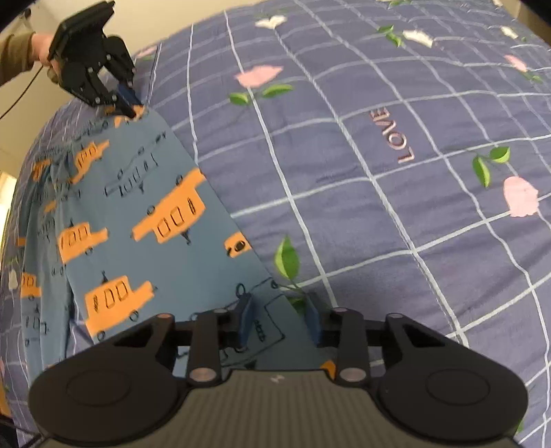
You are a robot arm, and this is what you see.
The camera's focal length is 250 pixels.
<question>Am I right that the surface at (x=424, y=185) is closer to the camera than the surface at (x=320, y=65), or not? (yes/no)</question>
<answer>Yes</answer>
<question>What is the direct line distance between the surface at (x=161, y=205) and the surface at (x=99, y=287) in centimetres?</question>
<answer>10.2</answer>
<question>From the camera's point of view, is the surface at (x=107, y=95) or the surface at (x=161, y=205) farther away?</question>
<answer>surface at (x=107, y=95)</answer>
<question>Checking: how far is the surface at (x=107, y=95) from the surface at (x=320, y=65) in centimetres?</question>
<answer>28.7</answer>
<question>How long would a straight line from the surface at (x=168, y=110) to the surface at (x=316, y=59) be in centimetres?</question>
<answer>18.8</answer>
